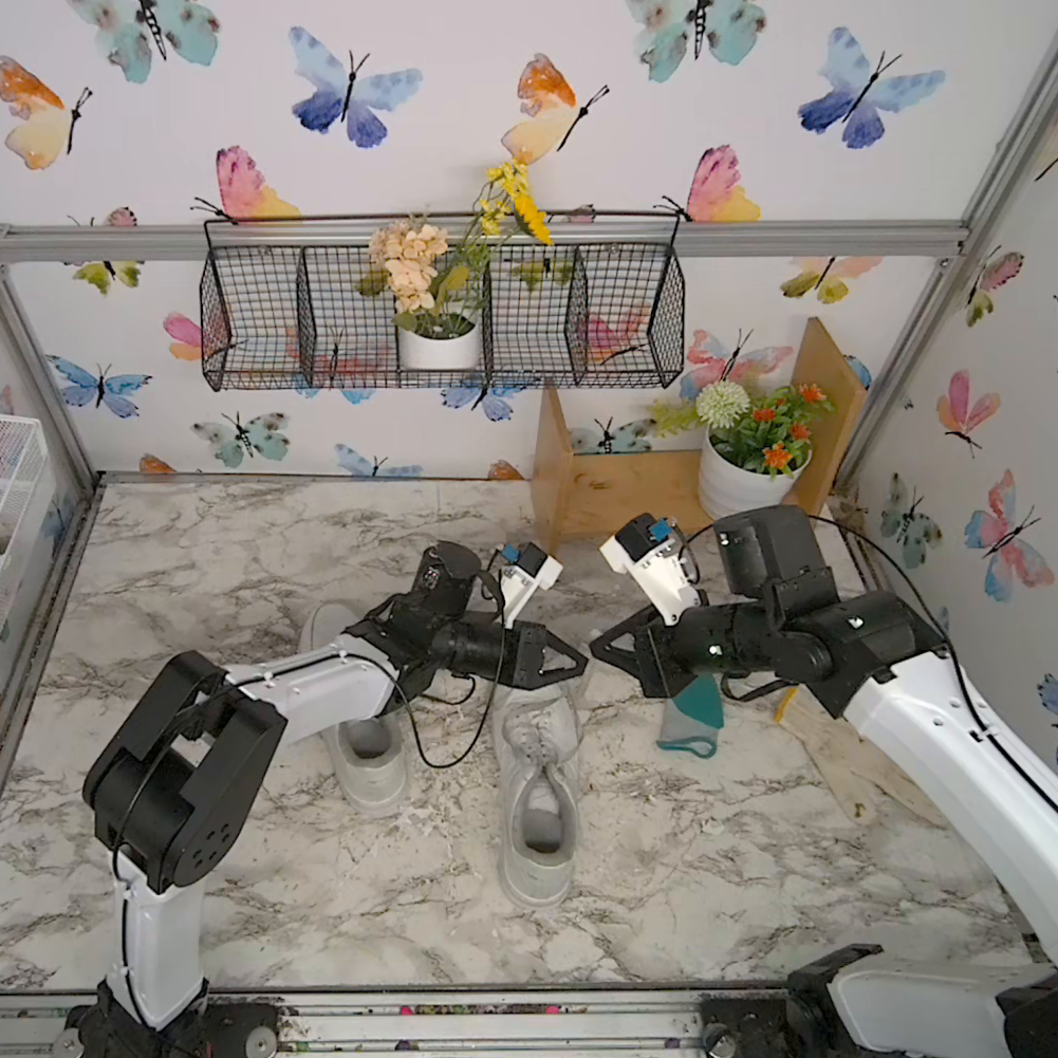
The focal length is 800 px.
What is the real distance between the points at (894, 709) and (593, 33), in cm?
71.4
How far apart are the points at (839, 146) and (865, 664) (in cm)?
68.2
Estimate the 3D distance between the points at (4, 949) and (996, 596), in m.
1.165
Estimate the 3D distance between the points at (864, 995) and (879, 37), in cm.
90.1
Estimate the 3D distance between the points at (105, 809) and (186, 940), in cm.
16.1
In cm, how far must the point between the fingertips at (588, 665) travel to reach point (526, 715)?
10.6
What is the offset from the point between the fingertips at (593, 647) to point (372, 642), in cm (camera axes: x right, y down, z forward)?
-20.7, -1.0, -4.8
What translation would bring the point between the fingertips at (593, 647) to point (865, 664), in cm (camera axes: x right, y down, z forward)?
12.3, -1.8, -24.6
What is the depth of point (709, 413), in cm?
100.7
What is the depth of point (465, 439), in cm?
116.7
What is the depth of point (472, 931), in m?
0.826
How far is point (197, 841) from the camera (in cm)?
49.4
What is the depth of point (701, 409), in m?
1.021
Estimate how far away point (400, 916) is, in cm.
83.3
